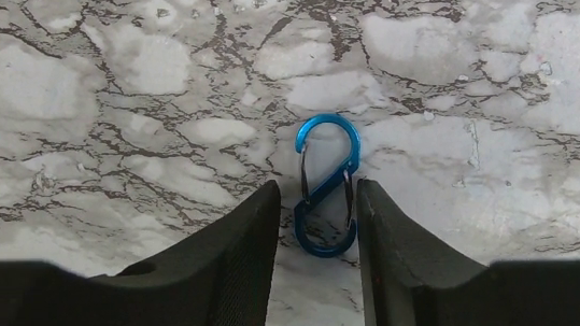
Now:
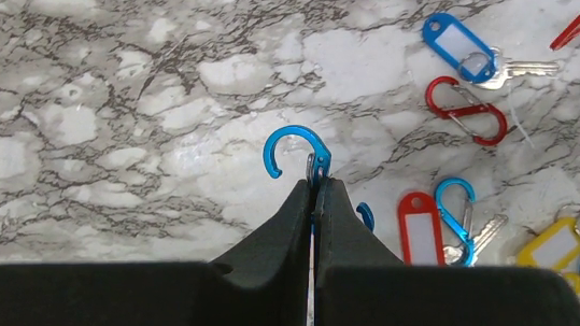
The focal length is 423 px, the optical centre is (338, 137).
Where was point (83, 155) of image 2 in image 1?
[161, 113]
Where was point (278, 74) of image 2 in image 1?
[482, 64]
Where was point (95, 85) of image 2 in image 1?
[198, 10]
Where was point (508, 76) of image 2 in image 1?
out of view
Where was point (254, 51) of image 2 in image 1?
[456, 17]
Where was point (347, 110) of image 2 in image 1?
[568, 145]
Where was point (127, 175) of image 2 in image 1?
[219, 160]
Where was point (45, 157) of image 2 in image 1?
[106, 103]
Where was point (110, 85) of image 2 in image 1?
[220, 16]
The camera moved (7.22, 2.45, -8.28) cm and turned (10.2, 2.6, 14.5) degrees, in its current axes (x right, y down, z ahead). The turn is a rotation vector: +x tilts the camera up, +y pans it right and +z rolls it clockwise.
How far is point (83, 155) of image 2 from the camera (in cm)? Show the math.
Same point in image 1: (161, 113)
Lens distortion: small
Without the rotation = (161, 113) rotated by (-10.2, -2.6, -14.5) degrees = (144, 238)
Disparity in y = 238 - 155 = 83 px
Pixels from centre = 238 - 137 = 101 px
Depth = (focal length · move down - pixels from centre · move ahead) / disparity = (423 · 2.45 - 101 · (-8.28)) / 83 = (1036.35 - (-836.28)) / 83 = 1872.63 / 83 = 22.6 cm
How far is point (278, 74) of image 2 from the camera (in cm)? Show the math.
Same point in image 1: (482, 64)
Lens distortion: small
Without the rotation = (482, 64) rotated by (-10.2, -2.6, -14.5) degrees = (446, 110)
Disparity in x = 446 - 278 = 168 px
Pixels from centre = 446 - 338 = 108 px
Depth = (focal length · move right - pixels from centre · move ahead) / disparity = (423 · 7.22 - 108 · (-8.28)) / 168 = (3054.06 - (-894.24)) / 168 = 3948.3 / 168 = 23.5 cm
